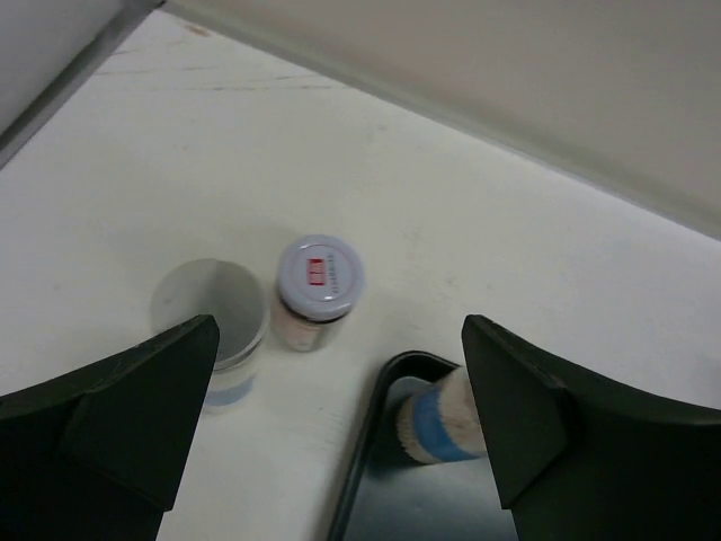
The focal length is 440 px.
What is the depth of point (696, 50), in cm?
41.8
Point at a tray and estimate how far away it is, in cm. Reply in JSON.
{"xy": [394, 498], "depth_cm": 34.1}
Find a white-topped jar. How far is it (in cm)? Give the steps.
Position in the image: (321, 276)
Endpoints: (279, 275), (349, 310)
Span in the image = √((349 - 279)² + (310 - 275)²) = 78 px
Real span ≈ 5.4 cm
Depth = focal length × real span / span in the image = 440 × 5.4 / 78 = 30.5 cm
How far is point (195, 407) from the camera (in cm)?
13.0
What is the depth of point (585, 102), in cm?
49.3
